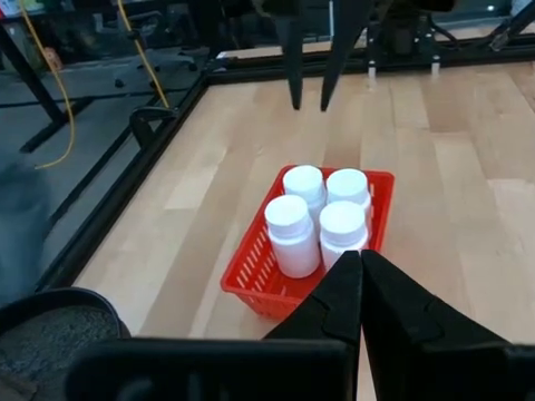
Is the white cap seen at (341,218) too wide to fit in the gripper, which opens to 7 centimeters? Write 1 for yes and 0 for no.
0
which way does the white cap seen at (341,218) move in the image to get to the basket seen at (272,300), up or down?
down
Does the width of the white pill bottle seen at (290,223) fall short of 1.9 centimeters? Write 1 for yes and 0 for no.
0
